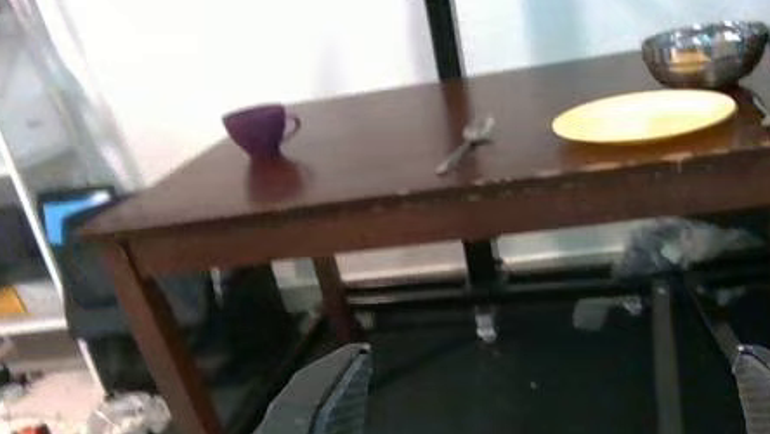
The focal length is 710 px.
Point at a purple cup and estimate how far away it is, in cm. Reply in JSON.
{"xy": [257, 129], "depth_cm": 95.1}
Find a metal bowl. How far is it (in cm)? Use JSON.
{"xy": [715, 54], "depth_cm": 84.9}
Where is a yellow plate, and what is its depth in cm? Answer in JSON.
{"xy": [646, 115], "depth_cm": 78.6}
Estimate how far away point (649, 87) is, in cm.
92.4
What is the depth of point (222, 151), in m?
1.02
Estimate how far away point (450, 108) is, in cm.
102.6
